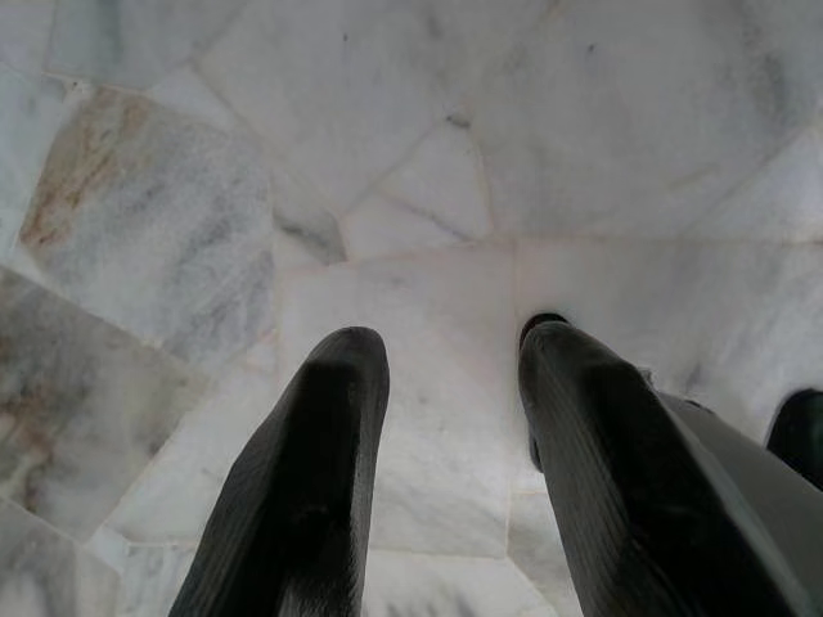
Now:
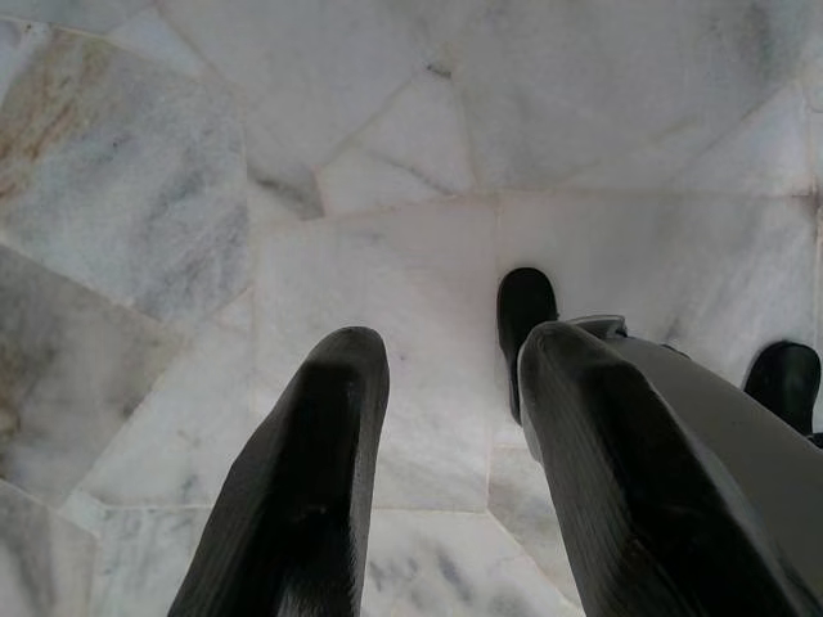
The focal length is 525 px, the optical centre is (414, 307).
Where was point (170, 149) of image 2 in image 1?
[201, 197]
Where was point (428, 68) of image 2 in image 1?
[448, 120]
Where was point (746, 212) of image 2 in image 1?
[766, 259]
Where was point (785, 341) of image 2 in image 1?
[811, 389]
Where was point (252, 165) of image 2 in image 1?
[278, 212]
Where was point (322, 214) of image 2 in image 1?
[344, 259]
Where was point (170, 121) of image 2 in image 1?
[201, 170]
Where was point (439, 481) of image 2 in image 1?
[458, 525]
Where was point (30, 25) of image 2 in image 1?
[76, 82]
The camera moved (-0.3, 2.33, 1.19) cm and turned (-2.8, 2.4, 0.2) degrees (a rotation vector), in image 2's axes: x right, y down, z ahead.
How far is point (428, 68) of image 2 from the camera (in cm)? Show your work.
Match in image 1: (448, 120)
Lens distortion: small
With the camera's turn undone = (448, 120) rotated by (2.8, -2.4, -0.2) degrees = (426, 91)
Disparity in y = 91 - 68 = 23 px
Pixels from centre = 91 - 307 = -216 px
Depth = (focal length * move down - pixels from centre * move ahead) / disparity = (525 * 2.33 - (-216) * 1.19) / 23 = (1223.25 - (-257.04)) / 23 = 1480.29 / 23 = 64.4 cm
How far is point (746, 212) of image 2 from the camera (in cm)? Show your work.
Match in image 1: (766, 259)
Lens distortion: small
With the camera's turn undone = (766, 259) rotated by (2.8, -2.4, -0.2) degrees = (737, 233)
Disparity in y = 233 - 212 = 21 px
Pixels from centre = 233 - 307 = -74 px
Depth = (focal length * move down - pixels from centre * move ahead) / disparity = (525 * 2.33 - (-74) * 1.19) / 21 = (1223.25 - (-88.06)) / 21 = 1311.31 / 21 = 62.4 cm
